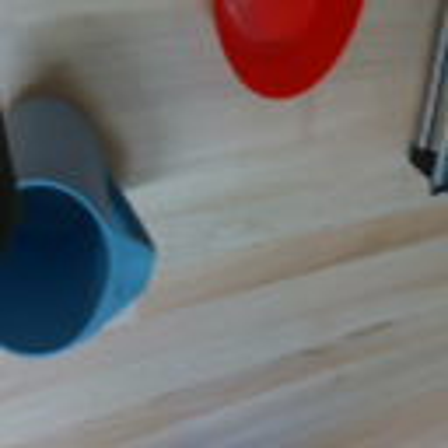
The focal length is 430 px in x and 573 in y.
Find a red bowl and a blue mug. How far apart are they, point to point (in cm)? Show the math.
Red bowl: at (278, 50), depth ≈ 36.2 cm
Blue mug: at (78, 253), depth ≈ 33.4 cm
Gap in the image plane ≈ 20.1 cm
Depth gap = 36.2 − 33.4 = 2.8 cm
Total distance = √(gap in the image plane² + depth gap²) = √(20.1² + 2.8²) = 20.3 cm
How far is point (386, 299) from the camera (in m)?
0.504
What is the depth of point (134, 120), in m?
0.357
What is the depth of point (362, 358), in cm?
53.4
